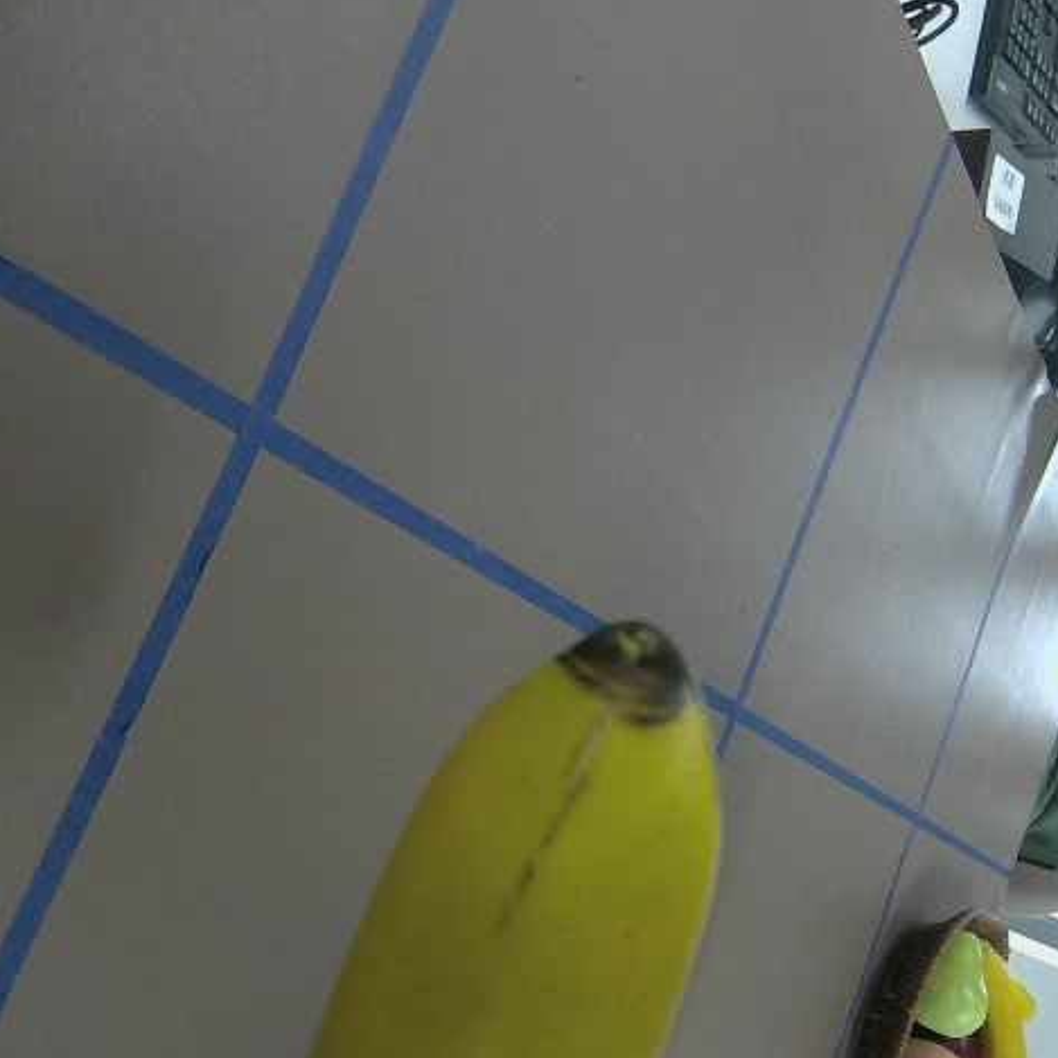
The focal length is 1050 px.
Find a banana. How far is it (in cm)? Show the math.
Pixel: (538, 912)
Edge pixels: (412, 820), (705, 924)
Size in pixels = √((705 − 412)² + (924 − 820)²) = 311 px
Real size ≈ 3.9 cm
Depth = focal length × real size / size in pixels = 1050 × 3.9 / 311 = 13.2 cm
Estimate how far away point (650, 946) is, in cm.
12.6
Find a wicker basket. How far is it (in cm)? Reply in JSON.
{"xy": [894, 1002], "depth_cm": 89.6}
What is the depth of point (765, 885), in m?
0.699
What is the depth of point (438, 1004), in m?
0.126
